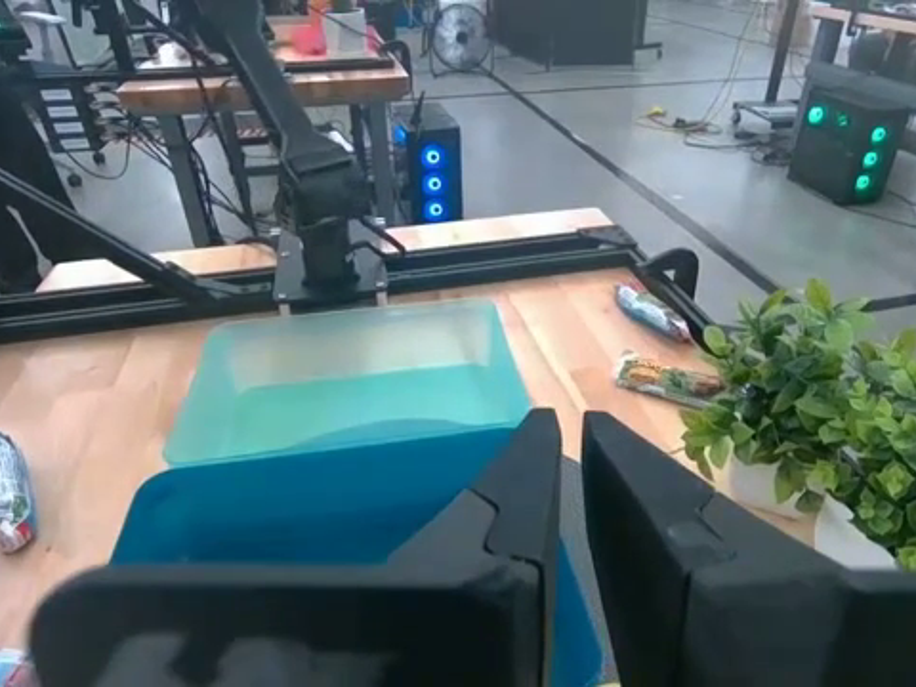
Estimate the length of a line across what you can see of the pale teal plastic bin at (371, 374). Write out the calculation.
Real span: about 25.2 cm
Opposite edges: (187, 396), (513, 359)
Span in pixels = sqrt((513 - 187)^2 + (396 - 359)^2) = 328 px
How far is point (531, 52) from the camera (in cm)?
566.3
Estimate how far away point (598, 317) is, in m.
0.69
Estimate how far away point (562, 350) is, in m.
0.63
